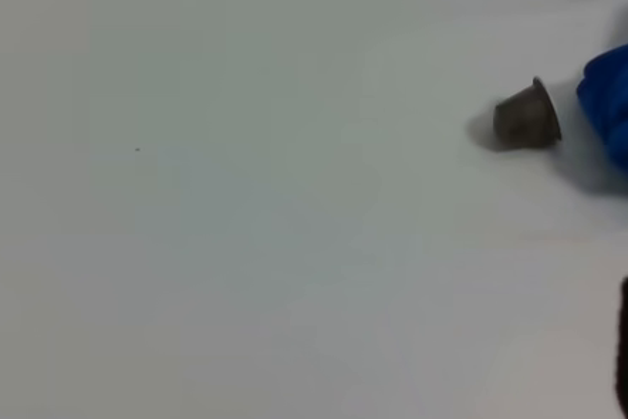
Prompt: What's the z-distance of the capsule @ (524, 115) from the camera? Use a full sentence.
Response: The range from the camera to the capsule @ (524, 115) is 43.9 centimetres.

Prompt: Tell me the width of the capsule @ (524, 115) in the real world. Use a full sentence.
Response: The physical width of the capsule @ (524, 115) comes out to 3.2 centimetres.

